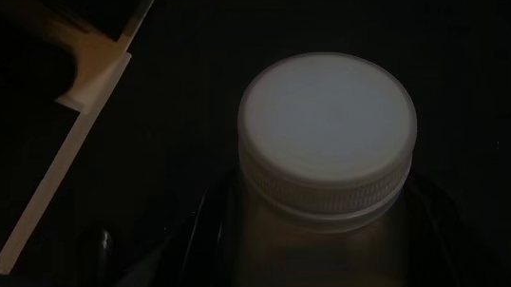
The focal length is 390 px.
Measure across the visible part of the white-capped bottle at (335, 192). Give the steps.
Physical size ≈ 3.0 cm
Edges: (244, 192), (399, 193)
Apparent size = sqrt((399 - 244)^2 + (193 - 192)^2) = 155 px
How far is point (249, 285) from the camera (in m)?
0.082
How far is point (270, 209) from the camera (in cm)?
7.2
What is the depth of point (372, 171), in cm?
6.6
